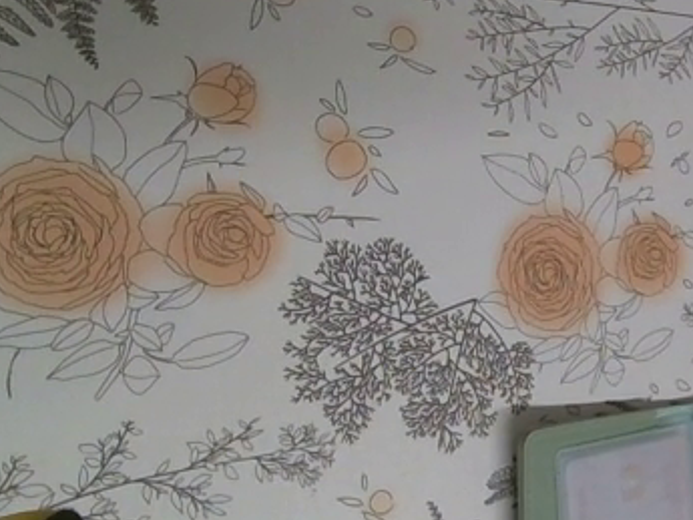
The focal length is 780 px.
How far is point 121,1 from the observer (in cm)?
21.6

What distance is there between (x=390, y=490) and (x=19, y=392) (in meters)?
0.10

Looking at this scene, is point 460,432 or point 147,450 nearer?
point 147,450

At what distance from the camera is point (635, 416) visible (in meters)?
0.26

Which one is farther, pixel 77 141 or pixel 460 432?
pixel 460 432

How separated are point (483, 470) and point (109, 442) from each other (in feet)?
0.36

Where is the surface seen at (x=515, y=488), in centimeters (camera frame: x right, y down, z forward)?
(5.4, 7.4, 24.7)

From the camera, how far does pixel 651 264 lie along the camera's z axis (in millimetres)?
267

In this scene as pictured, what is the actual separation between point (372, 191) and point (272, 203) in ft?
0.10

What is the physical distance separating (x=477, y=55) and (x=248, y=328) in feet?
0.37

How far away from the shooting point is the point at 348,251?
0.23m

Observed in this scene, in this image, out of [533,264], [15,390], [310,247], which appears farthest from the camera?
[533,264]

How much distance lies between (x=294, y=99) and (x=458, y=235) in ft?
0.21

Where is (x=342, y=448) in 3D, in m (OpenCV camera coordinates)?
(-0.001, 0.055, 0.230)

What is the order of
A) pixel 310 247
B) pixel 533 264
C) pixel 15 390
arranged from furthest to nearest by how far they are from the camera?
1. pixel 533 264
2. pixel 310 247
3. pixel 15 390

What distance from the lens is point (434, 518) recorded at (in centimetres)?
23.8

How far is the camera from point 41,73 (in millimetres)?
210

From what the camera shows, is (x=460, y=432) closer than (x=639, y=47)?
Yes

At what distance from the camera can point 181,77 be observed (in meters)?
0.22

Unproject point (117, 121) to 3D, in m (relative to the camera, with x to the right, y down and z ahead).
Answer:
(-0.059, -0.036, 0.215)

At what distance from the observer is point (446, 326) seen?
242mm

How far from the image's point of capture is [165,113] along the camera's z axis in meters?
0.22

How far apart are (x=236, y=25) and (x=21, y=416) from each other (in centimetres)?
11.8
